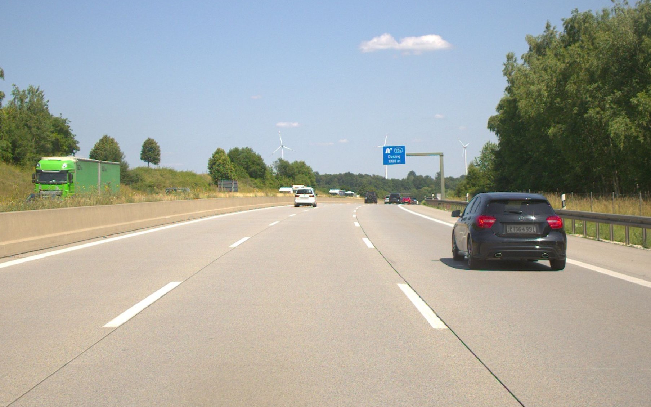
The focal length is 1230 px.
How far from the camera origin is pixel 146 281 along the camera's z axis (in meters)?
19.1

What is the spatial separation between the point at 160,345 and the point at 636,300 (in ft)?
25.6

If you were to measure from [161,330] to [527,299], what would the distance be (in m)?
6.04

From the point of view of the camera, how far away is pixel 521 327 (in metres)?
13.4

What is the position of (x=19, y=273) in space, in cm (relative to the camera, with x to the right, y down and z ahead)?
(-514, 116, 2070)

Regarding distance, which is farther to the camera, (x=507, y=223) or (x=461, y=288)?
(x=507, y=223)

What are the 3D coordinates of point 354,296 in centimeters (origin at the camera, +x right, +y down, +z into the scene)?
(41, 128, 1706)

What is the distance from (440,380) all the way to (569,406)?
141 centimetres

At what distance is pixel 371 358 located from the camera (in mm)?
10931

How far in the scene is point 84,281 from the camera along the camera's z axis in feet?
62.5

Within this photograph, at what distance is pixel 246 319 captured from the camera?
13.9m

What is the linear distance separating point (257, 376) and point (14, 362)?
7.18 feet

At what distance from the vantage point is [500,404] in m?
8.68

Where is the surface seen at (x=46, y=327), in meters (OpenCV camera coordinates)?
(-2.93, 1.30, 12.97)

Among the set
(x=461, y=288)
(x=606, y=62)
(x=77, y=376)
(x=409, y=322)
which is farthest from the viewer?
(x=606, y=62)

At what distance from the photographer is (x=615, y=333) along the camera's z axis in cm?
1296

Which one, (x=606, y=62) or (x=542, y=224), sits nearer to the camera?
(x=542, y=224)

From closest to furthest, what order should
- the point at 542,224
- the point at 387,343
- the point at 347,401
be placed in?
the point at 347,401
the point at 387,343
the point at 542,224

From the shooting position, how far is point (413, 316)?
14.4 m

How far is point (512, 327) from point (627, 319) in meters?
1.82

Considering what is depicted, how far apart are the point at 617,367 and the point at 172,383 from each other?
381 cm

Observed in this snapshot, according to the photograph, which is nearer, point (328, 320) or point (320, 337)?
point (320, 337)

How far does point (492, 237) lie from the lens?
21.7m
